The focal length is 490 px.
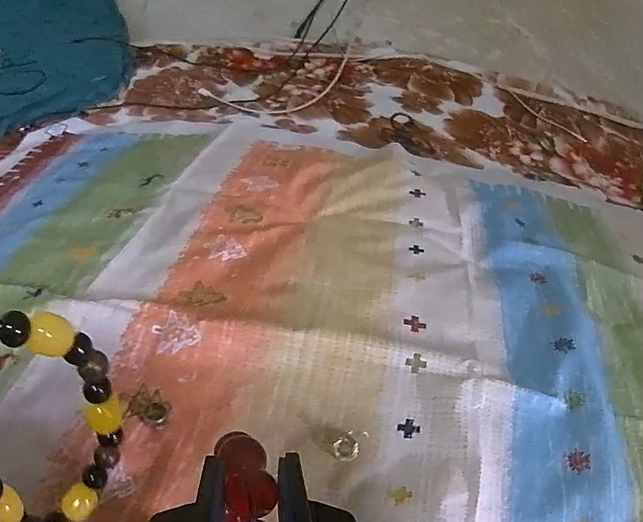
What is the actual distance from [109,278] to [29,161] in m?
0.373

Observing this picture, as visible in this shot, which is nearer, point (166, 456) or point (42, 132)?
point (166, 456)

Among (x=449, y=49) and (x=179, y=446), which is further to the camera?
(x=449, y=49)

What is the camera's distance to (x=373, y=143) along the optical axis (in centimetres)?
73.7

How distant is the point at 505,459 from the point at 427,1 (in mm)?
887

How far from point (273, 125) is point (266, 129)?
0.068 ft

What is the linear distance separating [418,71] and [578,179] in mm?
370

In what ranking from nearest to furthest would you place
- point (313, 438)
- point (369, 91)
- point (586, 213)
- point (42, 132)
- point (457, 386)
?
point (313, 438)
point (457, 386)
point (586, 213)
point (42, 132)
point (369, 91)

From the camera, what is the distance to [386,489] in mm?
289

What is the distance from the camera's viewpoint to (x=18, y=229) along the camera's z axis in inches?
19.62

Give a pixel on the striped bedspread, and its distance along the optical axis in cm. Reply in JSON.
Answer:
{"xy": [538, 330], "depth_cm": 42.7}

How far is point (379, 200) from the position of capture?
583 mm

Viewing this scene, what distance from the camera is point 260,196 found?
569 mm

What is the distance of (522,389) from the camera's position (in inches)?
14.06

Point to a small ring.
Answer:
(342, 447)

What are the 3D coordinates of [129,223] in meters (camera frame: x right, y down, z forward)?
(-0.209, -0.047, 0.512)

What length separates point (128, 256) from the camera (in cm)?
46.5

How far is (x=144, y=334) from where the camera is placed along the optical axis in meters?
0.375

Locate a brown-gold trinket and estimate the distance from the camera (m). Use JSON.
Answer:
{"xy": [150, 411], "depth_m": 0.325}

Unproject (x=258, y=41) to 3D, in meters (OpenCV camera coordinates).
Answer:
(-0.125, -0.498, 1.012)
